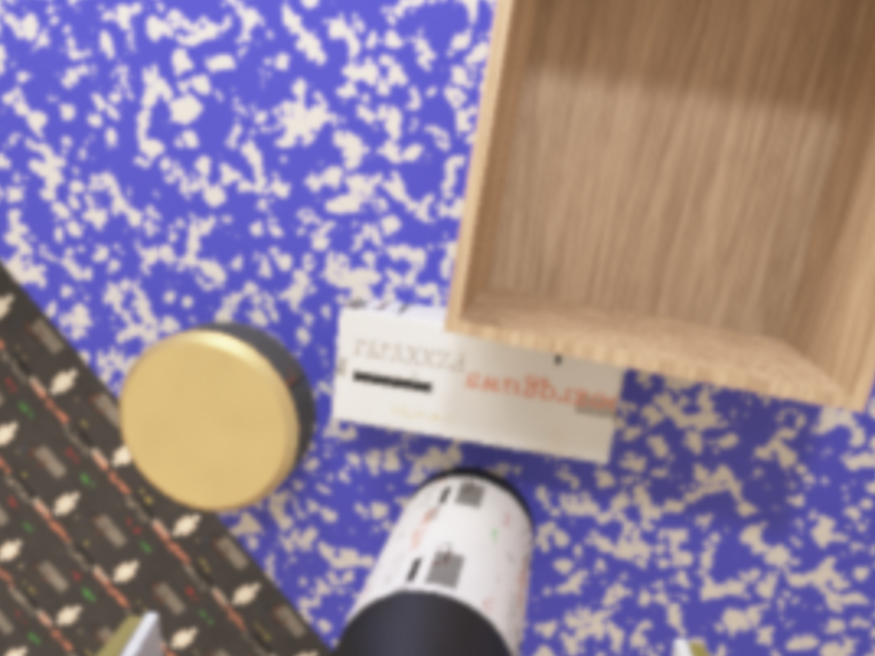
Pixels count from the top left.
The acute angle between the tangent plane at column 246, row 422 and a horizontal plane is 0°.
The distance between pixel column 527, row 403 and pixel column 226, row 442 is 0.135m.
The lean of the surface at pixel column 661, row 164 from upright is 90°.
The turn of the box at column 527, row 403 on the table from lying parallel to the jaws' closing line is 5°.
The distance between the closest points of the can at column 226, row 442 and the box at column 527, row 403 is 0.017m.
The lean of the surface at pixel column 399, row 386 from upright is 90°.
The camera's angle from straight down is 15°.
